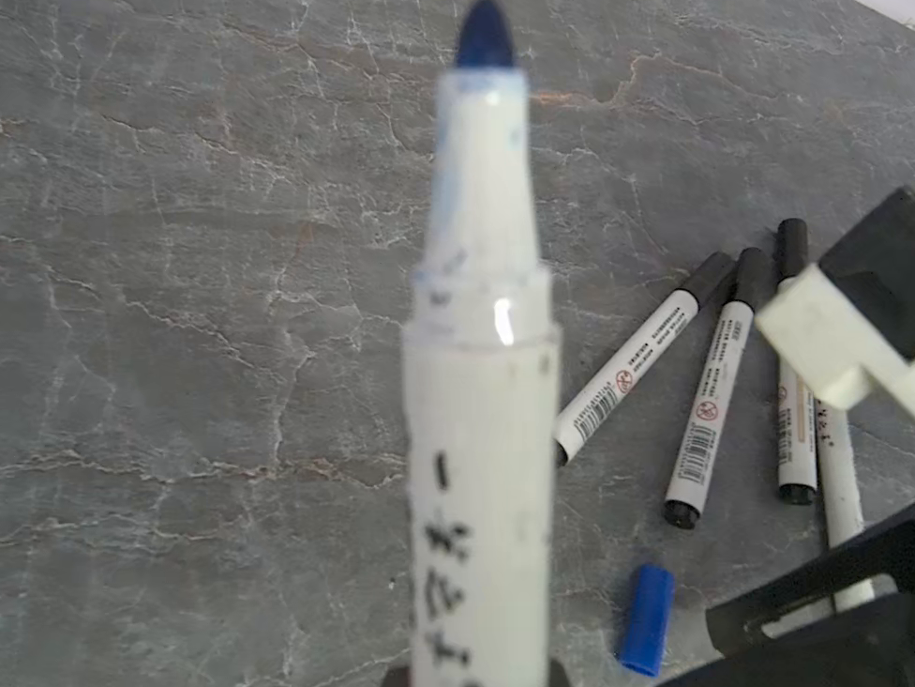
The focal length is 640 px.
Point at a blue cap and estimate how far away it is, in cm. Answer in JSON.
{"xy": [649, 614], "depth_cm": 23.0}
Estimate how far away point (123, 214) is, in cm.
22.8
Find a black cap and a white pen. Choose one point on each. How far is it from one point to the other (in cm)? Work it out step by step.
Black cap: pixel (712, 273), depth ≈ 29.5 cm
White pen: pixel (461, 652), depth ≈ 5.4 cm
Difference across the image ≈ 13.0 cm
Depth difference = 29.5 − 5.4 = 24.1 cm
Straight-line distance = √(difference across the image² + depth difference²) = √(13.0² + 24.1²) = 27.4 cm
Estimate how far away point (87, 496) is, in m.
0.195
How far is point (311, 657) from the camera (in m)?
0.200
